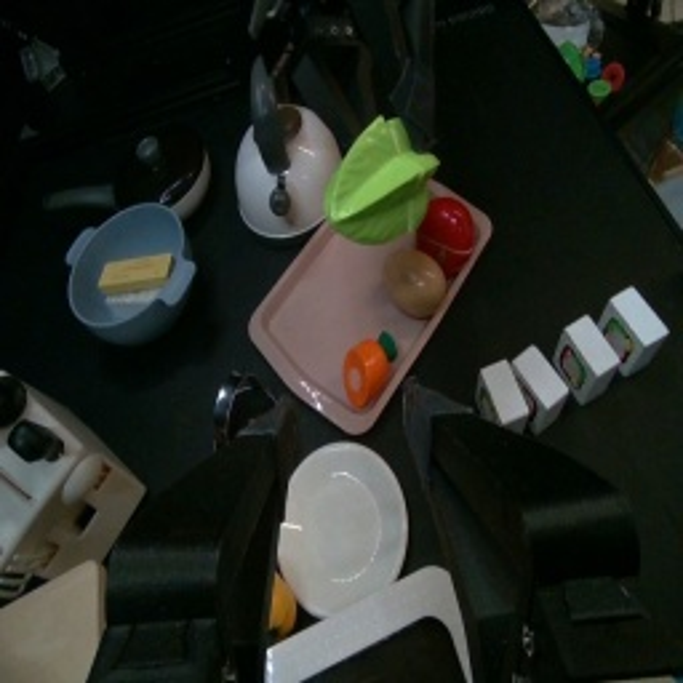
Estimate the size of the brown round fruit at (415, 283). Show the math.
Actual span ≈ 5.4 cm
Edges: (385, 263), (442, 301)
Span in the image = sqrt((442 - 385)^2 + (301 - 263)^2) = 69 px
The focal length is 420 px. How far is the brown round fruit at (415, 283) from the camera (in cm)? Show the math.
Depth = focal length * actual span / span in the image = 420 * 5.4 / 69 = 32.9 cm
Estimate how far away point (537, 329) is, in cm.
36.7
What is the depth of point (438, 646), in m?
0.237
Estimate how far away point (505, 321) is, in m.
0.373
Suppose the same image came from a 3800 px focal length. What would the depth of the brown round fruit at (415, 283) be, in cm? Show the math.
Depth = focal length * actual span / span in the image = 3800 * 5.4 / 69 = 297.4 cm
